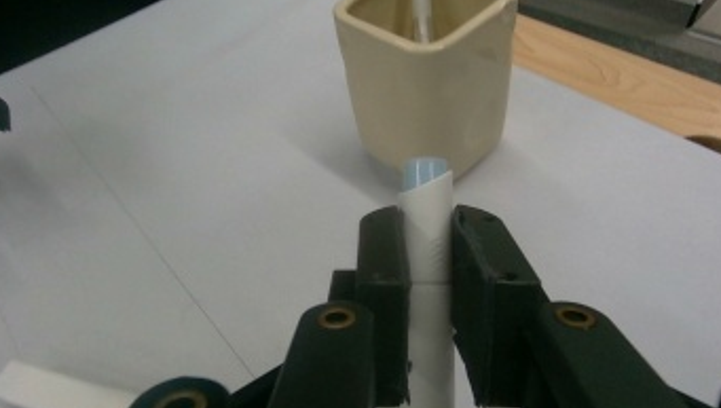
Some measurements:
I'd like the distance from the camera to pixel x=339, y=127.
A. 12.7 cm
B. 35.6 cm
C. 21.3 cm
B
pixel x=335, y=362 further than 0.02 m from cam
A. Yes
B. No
A
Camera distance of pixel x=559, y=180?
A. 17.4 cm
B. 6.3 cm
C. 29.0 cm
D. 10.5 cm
C
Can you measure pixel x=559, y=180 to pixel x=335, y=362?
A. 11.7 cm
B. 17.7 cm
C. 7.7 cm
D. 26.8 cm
D
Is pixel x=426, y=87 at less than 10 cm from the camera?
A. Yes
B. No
B
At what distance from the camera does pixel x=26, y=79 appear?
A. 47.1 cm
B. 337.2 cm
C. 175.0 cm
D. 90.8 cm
A
